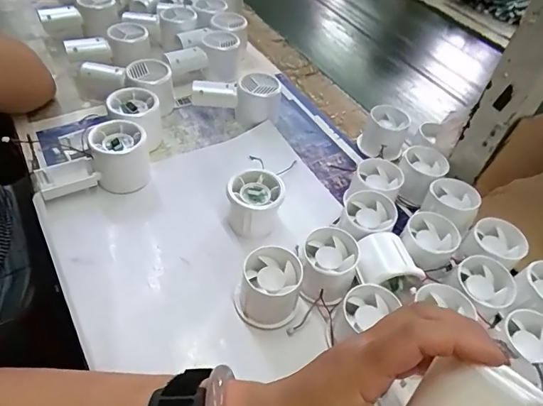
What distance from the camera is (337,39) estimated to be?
1941 mm

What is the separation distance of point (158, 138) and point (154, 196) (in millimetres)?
86

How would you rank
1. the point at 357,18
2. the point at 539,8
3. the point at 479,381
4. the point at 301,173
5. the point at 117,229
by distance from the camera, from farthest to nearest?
the point at 357,18 > the point at 301,173 > the point at 117,229 > the point at 539,8 > the point at 479,381

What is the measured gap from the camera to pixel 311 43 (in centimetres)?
202.3

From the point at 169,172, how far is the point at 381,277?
270 millimetres

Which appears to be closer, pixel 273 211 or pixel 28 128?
pixel 273 211

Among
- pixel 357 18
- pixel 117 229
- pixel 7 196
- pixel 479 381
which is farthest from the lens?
pixel 357 18

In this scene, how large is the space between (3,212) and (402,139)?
22.30 inches

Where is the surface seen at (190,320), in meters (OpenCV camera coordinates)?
(-0.074, 0.107, 0.388)

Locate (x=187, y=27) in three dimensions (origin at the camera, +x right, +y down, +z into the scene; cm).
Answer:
(-12.8, -26.7, 64.8)

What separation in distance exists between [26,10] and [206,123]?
38.5 centimetres

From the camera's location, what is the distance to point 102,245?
41.4 cm

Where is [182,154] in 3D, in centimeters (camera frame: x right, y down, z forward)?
(-10.9, -5.9, 52.1)

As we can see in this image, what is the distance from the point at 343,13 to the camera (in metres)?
1.812

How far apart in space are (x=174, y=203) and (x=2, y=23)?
1.577 ft

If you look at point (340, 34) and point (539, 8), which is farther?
point (340, 34)

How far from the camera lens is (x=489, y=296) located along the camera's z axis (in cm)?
37.8

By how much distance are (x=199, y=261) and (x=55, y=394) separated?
173 millimetres

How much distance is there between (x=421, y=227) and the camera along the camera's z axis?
1.402 feet

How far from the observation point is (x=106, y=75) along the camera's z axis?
54.2cm

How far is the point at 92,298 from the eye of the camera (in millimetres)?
382

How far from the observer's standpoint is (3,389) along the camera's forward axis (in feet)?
0.901

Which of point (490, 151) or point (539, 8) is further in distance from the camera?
point (490, 151)
